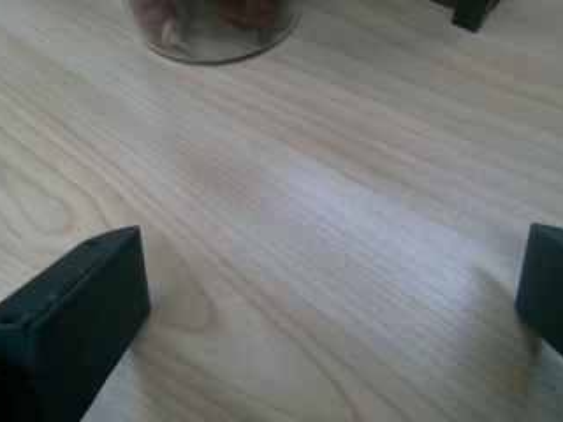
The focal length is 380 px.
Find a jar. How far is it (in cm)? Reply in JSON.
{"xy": [197, 30], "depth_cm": 12.4}
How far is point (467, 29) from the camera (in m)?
0.142
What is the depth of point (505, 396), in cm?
8.6
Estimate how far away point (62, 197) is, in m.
0.110
